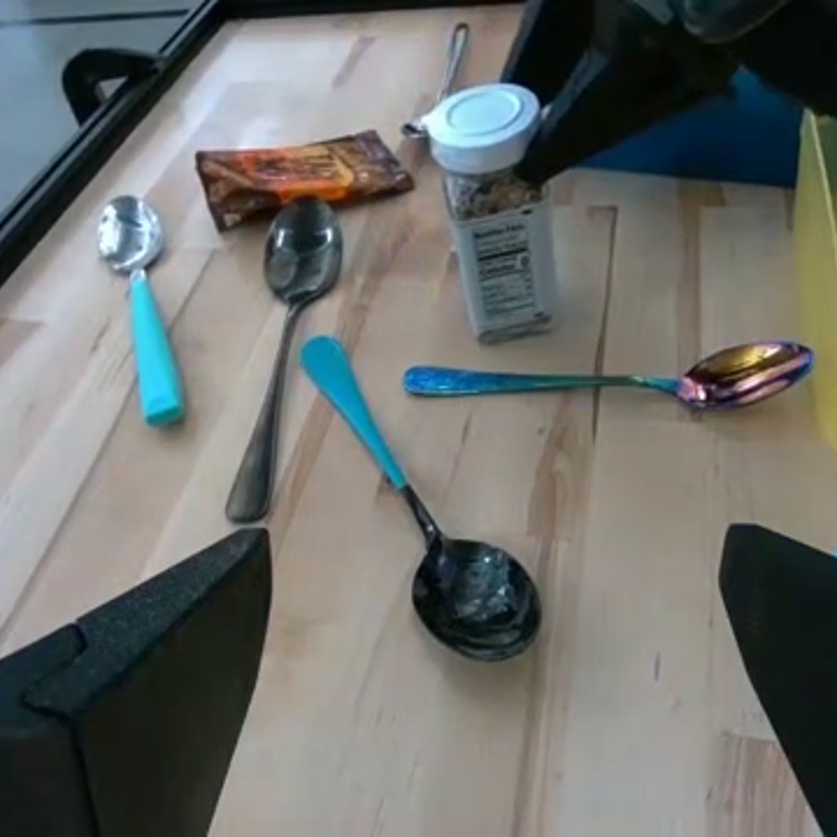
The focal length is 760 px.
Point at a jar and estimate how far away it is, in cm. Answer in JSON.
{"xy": [482, 124], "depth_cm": 29.3}
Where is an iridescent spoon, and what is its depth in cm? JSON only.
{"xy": [745, 373], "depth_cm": 31.5}
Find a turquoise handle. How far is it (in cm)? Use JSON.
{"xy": [322, 356], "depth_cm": 37.1}
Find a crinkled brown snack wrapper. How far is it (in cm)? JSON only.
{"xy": [342, 170], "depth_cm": 47.0}
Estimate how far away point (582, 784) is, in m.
0.235
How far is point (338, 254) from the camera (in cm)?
40.9
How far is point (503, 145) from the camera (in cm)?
28.6
